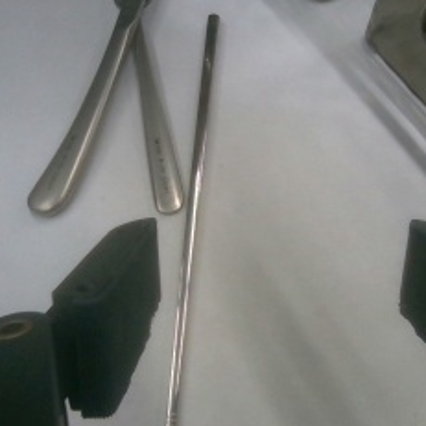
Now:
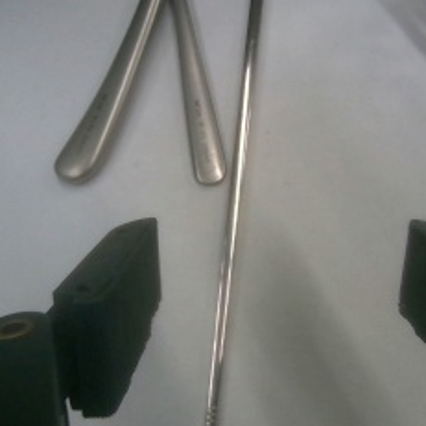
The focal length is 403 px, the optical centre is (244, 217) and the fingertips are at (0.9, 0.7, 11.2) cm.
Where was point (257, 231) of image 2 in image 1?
[212, 253]
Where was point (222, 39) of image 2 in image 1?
[179, 85]
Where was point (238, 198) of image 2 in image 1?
[195, 224]
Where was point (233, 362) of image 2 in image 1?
[191, 372]
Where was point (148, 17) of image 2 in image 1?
[113, 66]
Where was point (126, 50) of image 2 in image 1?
[93, 96]
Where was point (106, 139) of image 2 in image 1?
[74, 175]
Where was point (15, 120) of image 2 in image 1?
out of view
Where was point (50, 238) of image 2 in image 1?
[23, 266]
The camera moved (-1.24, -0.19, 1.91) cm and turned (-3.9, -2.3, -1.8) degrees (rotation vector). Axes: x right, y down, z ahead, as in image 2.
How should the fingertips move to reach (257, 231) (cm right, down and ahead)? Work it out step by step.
Match in image 1: (212, 253)
Lens distortion: small
Corrected for the turn = (212, 253) rotated by (3.9, 2.3, 1.8) degrees = (228, 225)
Disparity in x = 228 - 257 = -29 px
Pixels from centre = 228 - 244 = -16 px
Depth = (focal length × move right - pixels from centre × move ahead) / disparity = (403 × (-1.24) - (-16) × 1.91) / (-29) = (-499.72 - (-30.56)) / (-29) = -469.16 / (-29) = 16.2 cm
Right of the camera = (x - centre x) × depth / focal length = (257 - 244) × 16.2 / 403 = 0.5 cm
Down from the camera = (y - centre y) × depth / focal length = (231 - 217) × 16.2 / 403 = 0.6 cm
Offset = (right, down, depth) - fingertips = (0.5, 0.6, 16.2) - (0.9, 0.7, 11.2) = (-0.4, -0.1, 5.0) cm
If I closed now, would that point be between the fingertips? no
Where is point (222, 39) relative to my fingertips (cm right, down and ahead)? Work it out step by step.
Match in image 1: (179, 85)
Lens distortion: small
Corrected for the turn = (179, 85) rotated by (3.9, 2.3, 1.8) degrees = (199, 53)
Disparity in x = 199 - 222 = -23 px
Pixels from centre = 199 - 244 = -45 px
Depth = (focal length × move right - pixels from centre × move ahead) / disparity = (403 × (-1.24) - (-45) × 1.91) / (-23) = (-499.72 - (-85.95)) / (-23) = -413.77 / (-23) = 18.0 cm
Right of the camera = (x - centre x) × depth / focal length = (222 - 244) × 18.0 / 403 = -1.0 cm
Down from the camera = (y - centre y) × depth / focal length = (39 - 217) × 18.0 / 403 = -8.0 cm
Offset = (right, down, depth) - fingertips = (-1.0, -8.0, 18.0) - (0.9, 0.7, 11.2) = (-1.9, -8.7, 6.8) cm
If I closed now, would that point be between the fingertips? no
